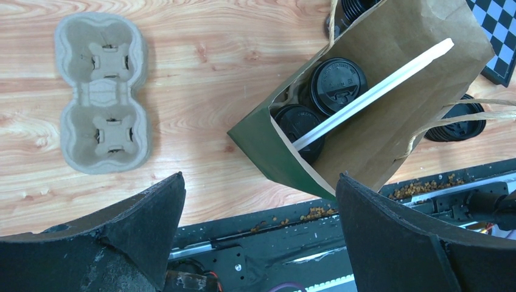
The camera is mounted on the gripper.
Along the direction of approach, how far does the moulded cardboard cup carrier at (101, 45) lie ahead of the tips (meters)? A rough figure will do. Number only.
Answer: 0.28
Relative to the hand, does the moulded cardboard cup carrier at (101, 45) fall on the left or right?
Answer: left
